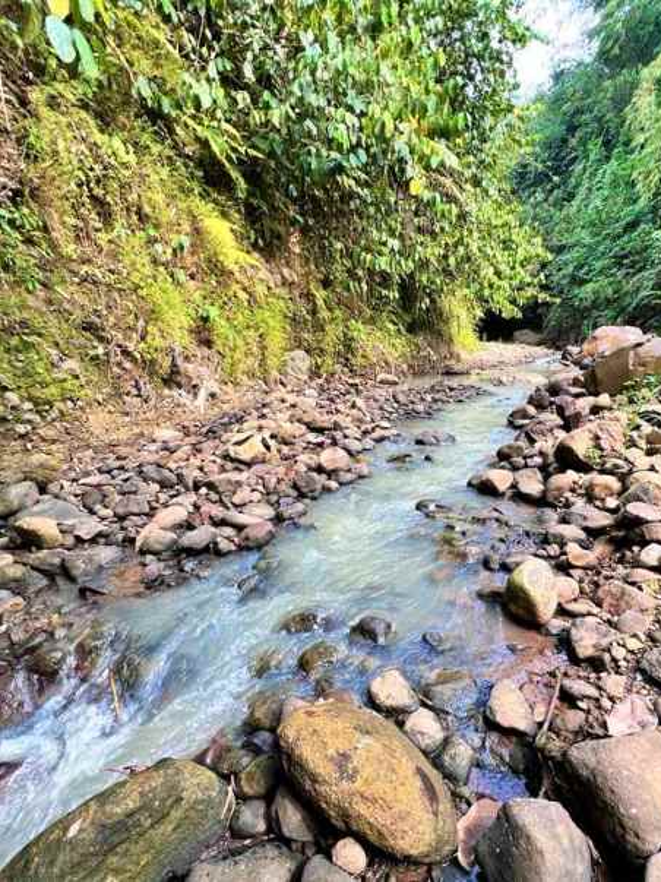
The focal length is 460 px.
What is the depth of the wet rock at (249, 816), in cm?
133.8
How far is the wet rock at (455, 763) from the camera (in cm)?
145.7
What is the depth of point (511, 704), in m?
1.562
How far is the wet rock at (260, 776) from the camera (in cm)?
142.5
